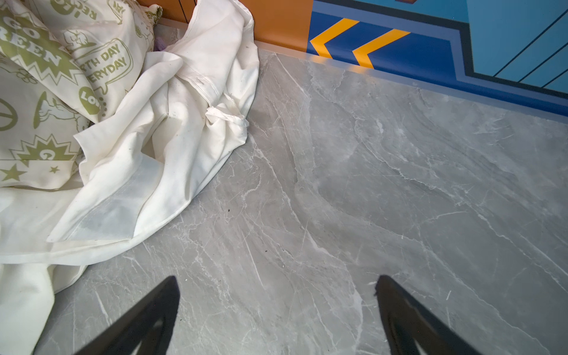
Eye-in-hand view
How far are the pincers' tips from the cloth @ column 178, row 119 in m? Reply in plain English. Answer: My estimate: 0.228 metres.
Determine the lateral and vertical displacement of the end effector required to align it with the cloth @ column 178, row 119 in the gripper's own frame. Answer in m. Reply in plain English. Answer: Shift 0.121 metres left and 0.030 metres up.
